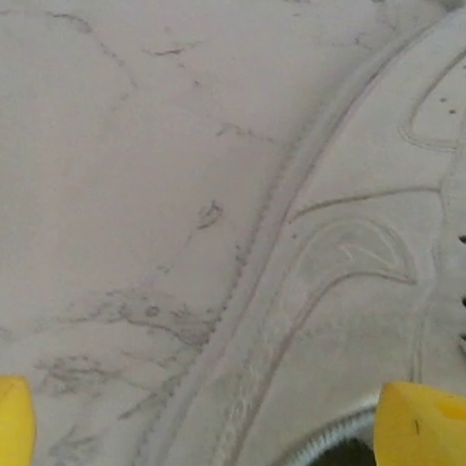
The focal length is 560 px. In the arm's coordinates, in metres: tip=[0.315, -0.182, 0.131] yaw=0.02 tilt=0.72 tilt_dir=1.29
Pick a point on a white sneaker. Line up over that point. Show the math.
White sneaker: at (422, 206)
Where the gripper would land: (127, 365)
Offset right in the image ≈ 0.079 m
Offset up in the image ≈ 0.051 m
Image right, in the arm's axes = (cos(yaw), sin(yaw)) = (cos(0.02), sin(0.02)) = (1.000, 0.020)
Image up, in the arm's axes = (-sin(yaw), cos(yaw)) = (-0.020, 1.000)
Move = offset right * image right + offset up * image up = 0.079 * (1.000, 0.020) + 0.051 * (-0.020, 1.000) = (0.078, 0.053) m
Target = tip + move = (0.315, -0.182) + (0.078, 0.053) = (0.393, -0.129) m
Distance to move = sqrt(0.078^2 + 0.053^2) = 0.094 m
Lined up before moving (within 0.02 m)? 0.094 >= 0.02, so no
